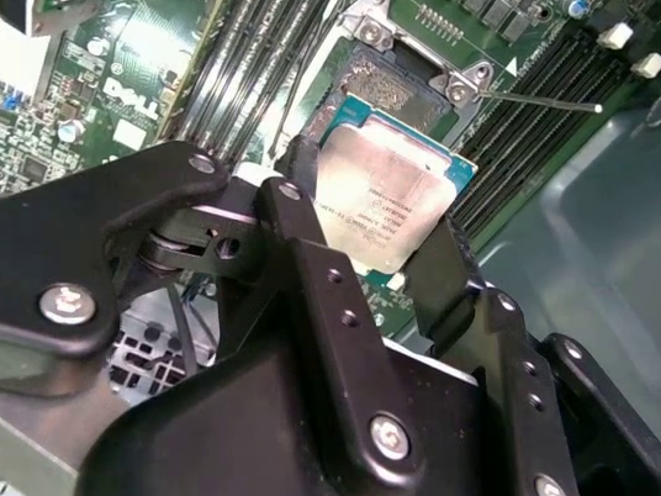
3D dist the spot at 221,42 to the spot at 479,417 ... 18.3 centimeters.
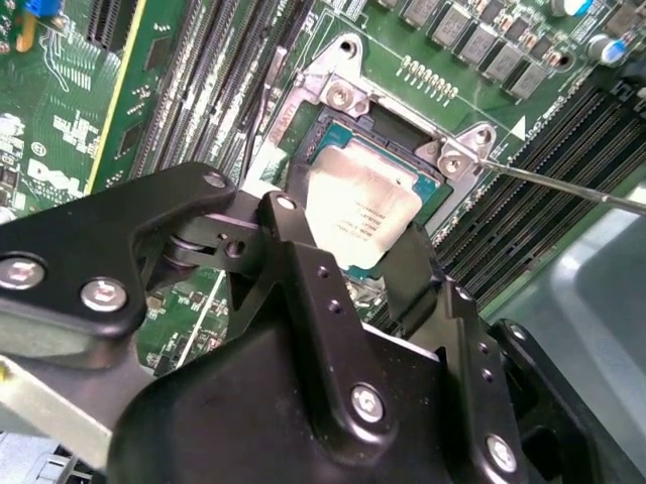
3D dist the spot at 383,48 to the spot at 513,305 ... 12.4 centimeters.
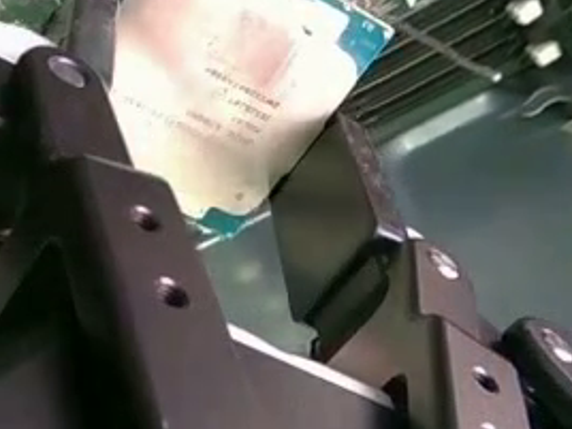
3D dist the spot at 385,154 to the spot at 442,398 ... 27.3 centimeters.
